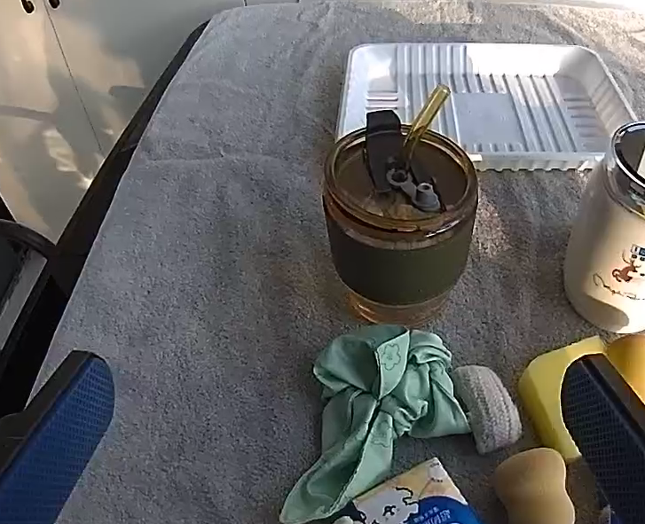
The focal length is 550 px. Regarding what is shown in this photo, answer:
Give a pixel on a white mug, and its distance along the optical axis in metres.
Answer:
[642, 245], 0.275 metres

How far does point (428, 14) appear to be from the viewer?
0.663m

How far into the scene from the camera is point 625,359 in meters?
0.288

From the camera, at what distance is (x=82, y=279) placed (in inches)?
16.63

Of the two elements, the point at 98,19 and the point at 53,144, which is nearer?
the point at 98,19

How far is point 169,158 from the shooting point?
0.510 meters

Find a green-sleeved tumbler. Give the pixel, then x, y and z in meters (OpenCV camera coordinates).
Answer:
(398, 227), at (0.039, -0.018, 0.278)

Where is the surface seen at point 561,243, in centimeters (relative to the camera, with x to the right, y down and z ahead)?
(18.2, -1.1, 39.2)

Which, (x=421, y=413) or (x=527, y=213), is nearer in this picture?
(x=421, y=413)

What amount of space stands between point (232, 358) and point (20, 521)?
28.8 centimetres

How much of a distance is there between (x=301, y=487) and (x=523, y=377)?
0.469 feet

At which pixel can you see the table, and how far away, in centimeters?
(199, 276), 41.1 centimeters

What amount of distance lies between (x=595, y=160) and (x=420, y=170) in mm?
202

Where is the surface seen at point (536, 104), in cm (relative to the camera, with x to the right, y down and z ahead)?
(21.7, -15.6, 50.8)

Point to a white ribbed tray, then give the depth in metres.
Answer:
[483, 107], 0.511 metres

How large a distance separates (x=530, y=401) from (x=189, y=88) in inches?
19.41

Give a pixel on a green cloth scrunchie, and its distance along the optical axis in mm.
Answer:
(385,404), 298 mm

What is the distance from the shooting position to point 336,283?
395mm

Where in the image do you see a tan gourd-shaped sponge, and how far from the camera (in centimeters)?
(536,497), 24.8 centimeters

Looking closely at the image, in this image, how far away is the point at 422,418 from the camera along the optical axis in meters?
0.302

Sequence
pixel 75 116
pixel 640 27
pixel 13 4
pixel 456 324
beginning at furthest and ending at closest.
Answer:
pixel 75 116 > pixel 13 4 > pixel 640 27 > pixel 456 324

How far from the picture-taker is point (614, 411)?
0.089 metres

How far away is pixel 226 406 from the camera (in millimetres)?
339
